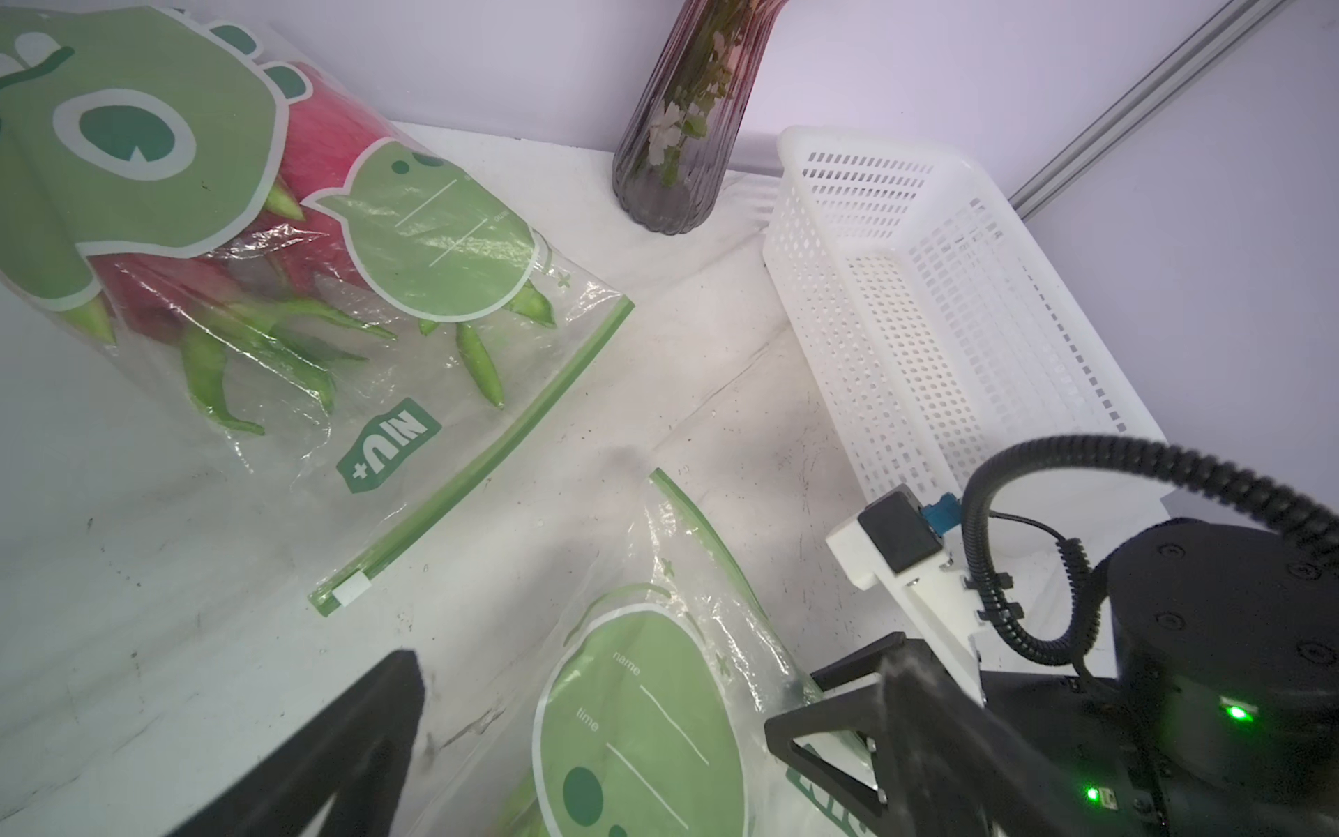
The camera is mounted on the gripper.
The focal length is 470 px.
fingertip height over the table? I'd estimate 8.3 inches.
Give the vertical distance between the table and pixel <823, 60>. It's 4.3 inches up.
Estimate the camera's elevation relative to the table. It's 12.3 inches up.
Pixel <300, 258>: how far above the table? It's 2.9 inches up.
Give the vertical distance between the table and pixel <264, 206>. Its height is 3.6 inches.
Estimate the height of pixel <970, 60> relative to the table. Its height is 5.6 inches.
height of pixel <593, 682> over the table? Its height is 2.8 inches.
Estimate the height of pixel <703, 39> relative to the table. Its height is 5.8 inches.
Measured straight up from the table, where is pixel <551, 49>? Its height is 2.7 inches.
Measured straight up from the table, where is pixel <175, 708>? It's 0.0 inches up.
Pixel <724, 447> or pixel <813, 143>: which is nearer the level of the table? It's pixel <724, 447>.
